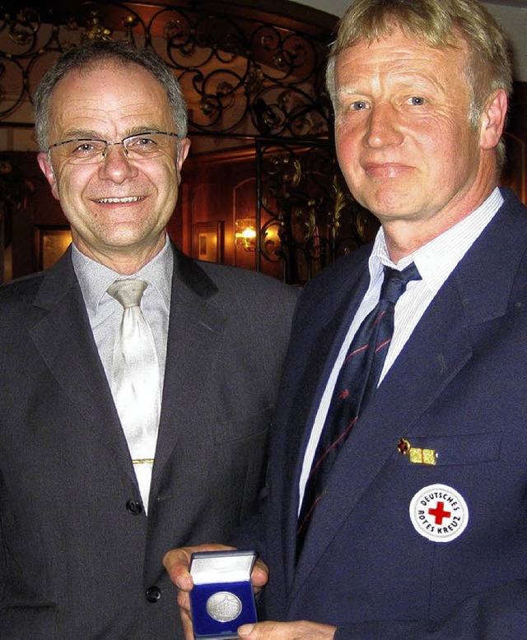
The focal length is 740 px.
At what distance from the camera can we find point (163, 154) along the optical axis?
1702 mm

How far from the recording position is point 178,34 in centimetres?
480

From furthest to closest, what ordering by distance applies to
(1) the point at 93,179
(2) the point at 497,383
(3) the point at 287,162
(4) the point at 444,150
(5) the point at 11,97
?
(5) the point at 11,97 → (3) the point at 287,162 → (1) the point at 93,179 → (4) the point at 444,150 → (2) the point at 497,383

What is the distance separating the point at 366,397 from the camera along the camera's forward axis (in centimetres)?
133

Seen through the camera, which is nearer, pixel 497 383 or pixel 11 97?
pixel 497 383

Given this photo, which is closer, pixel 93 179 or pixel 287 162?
pixel 93 179

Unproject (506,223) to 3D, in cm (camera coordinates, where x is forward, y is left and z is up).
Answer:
(133, -44, 17)

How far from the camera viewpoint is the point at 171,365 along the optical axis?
1.63 metres

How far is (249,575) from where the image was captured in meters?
1.19

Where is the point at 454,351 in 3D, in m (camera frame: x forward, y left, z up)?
(1.22, -0.31, -0.05)

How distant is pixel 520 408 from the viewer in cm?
112

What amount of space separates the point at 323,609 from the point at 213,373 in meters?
0.60

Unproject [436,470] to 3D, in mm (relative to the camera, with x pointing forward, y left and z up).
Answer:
(1160, -269, -234)

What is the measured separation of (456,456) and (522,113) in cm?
514

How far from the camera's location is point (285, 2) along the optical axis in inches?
189

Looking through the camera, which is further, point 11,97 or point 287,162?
point 11,97

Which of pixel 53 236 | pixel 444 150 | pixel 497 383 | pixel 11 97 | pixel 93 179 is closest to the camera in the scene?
pixel 497 383

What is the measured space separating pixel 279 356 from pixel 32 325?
0.57 metres

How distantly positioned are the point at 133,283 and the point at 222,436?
0.40m

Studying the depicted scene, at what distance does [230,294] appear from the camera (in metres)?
1.83

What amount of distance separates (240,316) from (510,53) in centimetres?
82

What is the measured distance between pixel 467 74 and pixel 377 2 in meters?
0.23

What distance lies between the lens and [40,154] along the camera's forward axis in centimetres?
176
